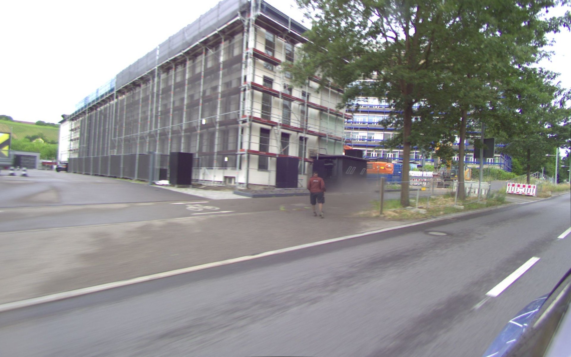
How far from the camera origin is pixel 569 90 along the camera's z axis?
14785mm

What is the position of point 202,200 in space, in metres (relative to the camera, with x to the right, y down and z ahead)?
(-3.13, 0.98, 11.64)

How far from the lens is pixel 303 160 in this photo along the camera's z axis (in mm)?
21242

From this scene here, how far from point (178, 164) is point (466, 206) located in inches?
595

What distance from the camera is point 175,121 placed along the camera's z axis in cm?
2493

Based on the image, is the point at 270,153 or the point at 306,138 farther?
the point at 306,138

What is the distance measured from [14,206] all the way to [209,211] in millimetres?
5478

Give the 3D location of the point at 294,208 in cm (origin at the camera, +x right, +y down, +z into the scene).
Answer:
(48, 117, 1081)

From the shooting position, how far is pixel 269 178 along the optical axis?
20111 millimetres

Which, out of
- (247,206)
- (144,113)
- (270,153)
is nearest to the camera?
(247,206)

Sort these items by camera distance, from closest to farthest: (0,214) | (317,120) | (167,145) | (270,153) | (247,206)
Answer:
(0,214)
(247,206)
(270,153)
(317,120)
(167,145)

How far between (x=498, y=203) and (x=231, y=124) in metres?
16.6

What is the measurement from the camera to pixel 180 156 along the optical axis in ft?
56.9

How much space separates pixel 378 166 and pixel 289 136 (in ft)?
44.8

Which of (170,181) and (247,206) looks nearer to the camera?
(247,206)

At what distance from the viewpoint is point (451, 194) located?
63.8 ft

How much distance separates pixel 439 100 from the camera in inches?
463

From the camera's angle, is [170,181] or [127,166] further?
[127,166]

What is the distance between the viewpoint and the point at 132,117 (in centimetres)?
3280

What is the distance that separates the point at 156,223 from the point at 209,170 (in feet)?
50.6

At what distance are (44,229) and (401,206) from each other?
10989 mm

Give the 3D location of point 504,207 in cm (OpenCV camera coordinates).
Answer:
(1162, 163, 1538)

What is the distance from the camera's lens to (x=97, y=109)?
43905mm
